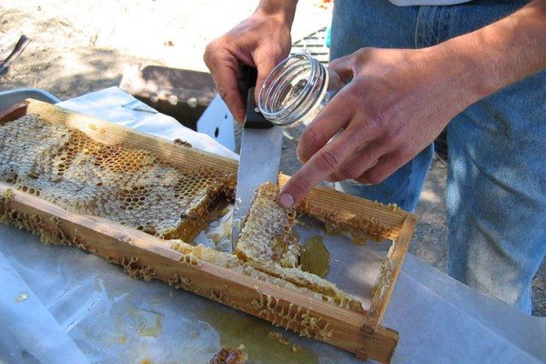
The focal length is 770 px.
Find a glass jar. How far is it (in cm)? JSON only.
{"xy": [297, 93], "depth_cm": 76.0}
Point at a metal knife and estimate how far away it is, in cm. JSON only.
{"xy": [253, 154], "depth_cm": 83.7}
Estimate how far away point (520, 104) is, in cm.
84.6
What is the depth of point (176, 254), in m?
0.777
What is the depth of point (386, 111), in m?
0.689
